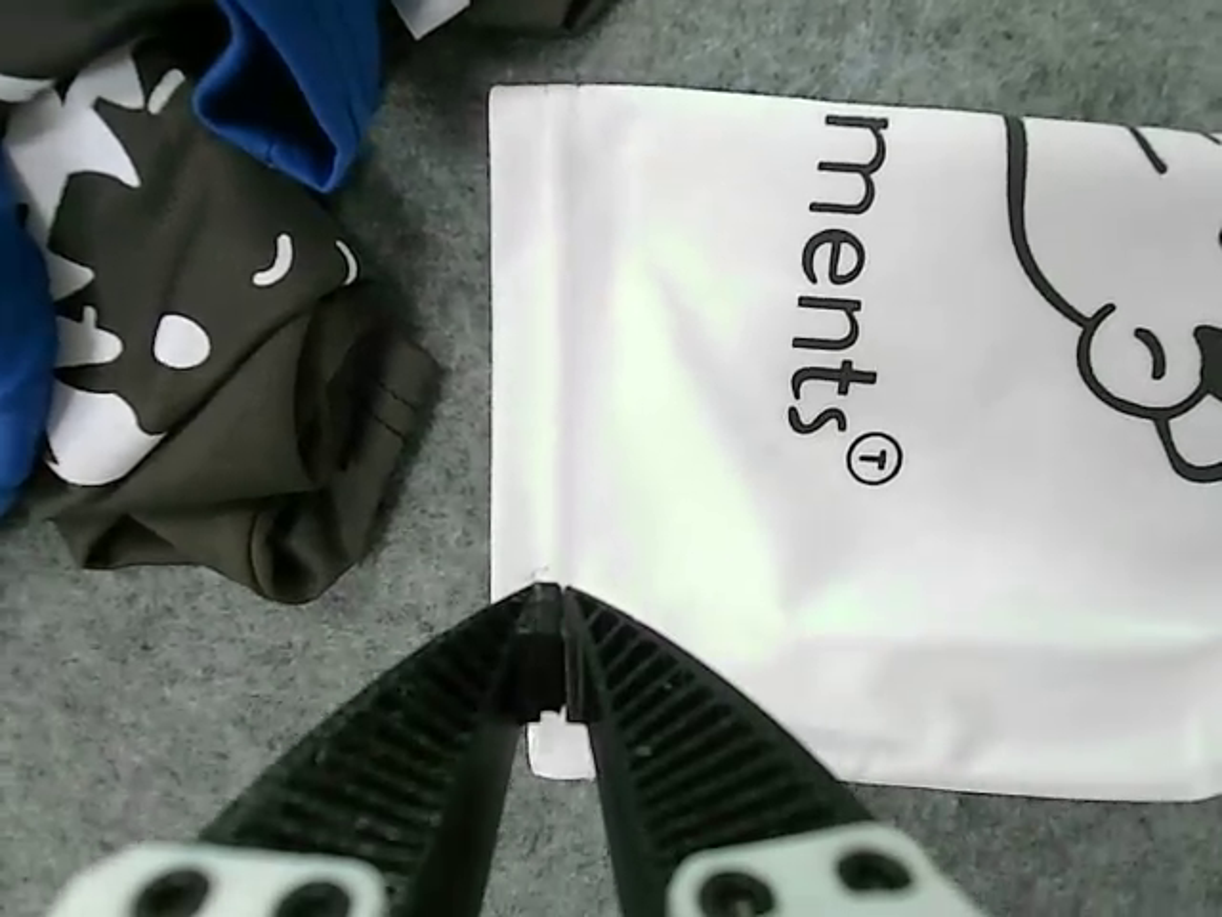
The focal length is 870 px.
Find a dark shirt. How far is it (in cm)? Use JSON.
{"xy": [230, 438], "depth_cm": 16.9}
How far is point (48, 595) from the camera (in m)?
0.210
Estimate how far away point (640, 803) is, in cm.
8.6
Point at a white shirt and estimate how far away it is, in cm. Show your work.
Position in the image: (724, 478)
Endpoints: (855, 106), (855, 780)
Apparent span = 780 - 106 = 674 px
Real span: about 14.3 cm
Depth = focal length * real span / apparent span = 870 * 14.3 / 674 = 18.5 cm
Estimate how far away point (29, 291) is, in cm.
15.5
